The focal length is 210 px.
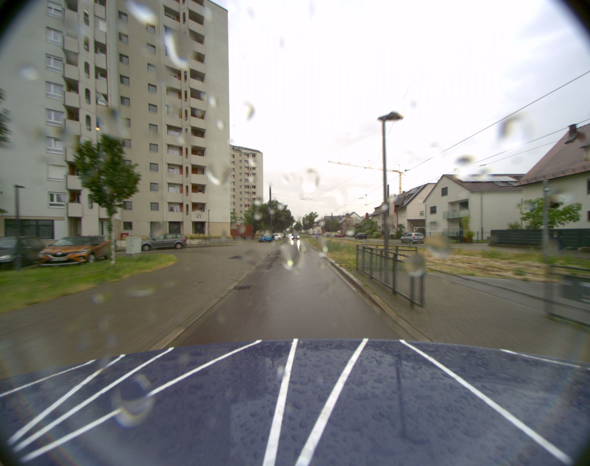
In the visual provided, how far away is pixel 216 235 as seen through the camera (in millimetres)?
29508

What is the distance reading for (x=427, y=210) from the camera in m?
39.4

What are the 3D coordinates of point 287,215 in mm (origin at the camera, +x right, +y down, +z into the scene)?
(-2129, -4735, 49515)

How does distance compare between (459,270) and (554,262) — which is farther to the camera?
(554,262)

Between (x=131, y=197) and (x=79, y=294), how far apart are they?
4.17m

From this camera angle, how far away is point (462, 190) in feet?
102

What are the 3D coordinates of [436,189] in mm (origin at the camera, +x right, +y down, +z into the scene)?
(24973, -8159, 36902)

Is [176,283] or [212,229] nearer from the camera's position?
[176,283]

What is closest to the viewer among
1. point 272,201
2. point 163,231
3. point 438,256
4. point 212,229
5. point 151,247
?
point 438,256

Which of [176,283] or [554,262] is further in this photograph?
[554,262]

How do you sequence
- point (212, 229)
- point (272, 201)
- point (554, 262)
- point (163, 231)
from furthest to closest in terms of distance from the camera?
point (272, 201) → point (212, 229) → point (163, 231) → point (554, 262)

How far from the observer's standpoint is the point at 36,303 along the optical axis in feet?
15.2

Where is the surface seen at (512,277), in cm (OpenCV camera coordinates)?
(750, 145, 717)

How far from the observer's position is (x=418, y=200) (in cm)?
4532

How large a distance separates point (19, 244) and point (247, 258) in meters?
10.2

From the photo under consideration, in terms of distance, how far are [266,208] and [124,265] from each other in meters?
39.7

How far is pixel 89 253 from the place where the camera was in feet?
35.7

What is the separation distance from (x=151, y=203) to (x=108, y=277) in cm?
2541

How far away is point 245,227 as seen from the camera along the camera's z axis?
55.6 metres

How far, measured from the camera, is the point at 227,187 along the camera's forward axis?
108 ft

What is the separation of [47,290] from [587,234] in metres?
28.3

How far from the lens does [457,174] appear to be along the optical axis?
3439 centimetres

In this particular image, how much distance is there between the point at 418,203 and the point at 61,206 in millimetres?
55985
